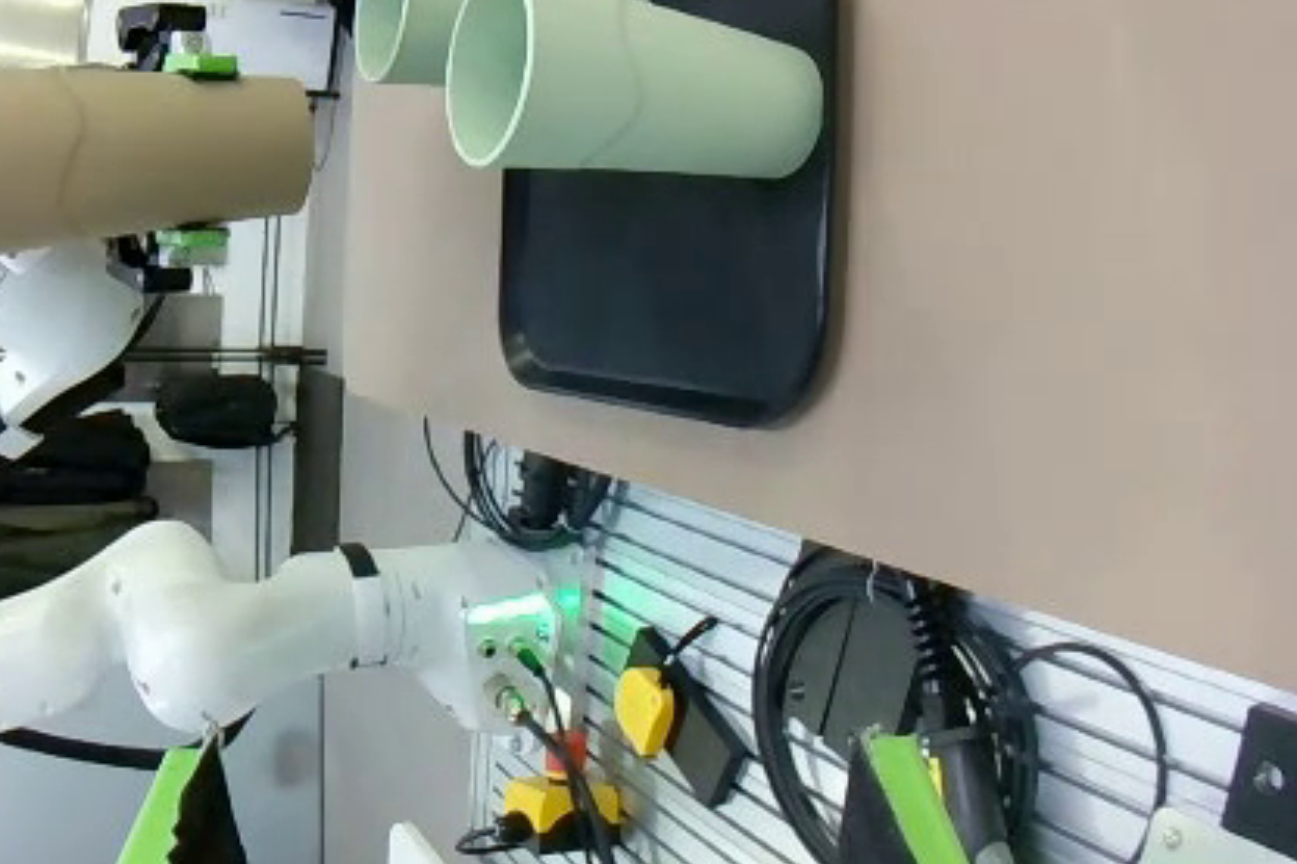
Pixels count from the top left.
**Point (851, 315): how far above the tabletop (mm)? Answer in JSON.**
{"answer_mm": 0}

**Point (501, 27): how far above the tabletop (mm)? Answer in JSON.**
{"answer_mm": 141}

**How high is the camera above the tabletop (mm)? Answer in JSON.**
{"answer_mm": 353}

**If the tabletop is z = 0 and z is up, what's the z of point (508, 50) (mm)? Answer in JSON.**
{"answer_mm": 134}

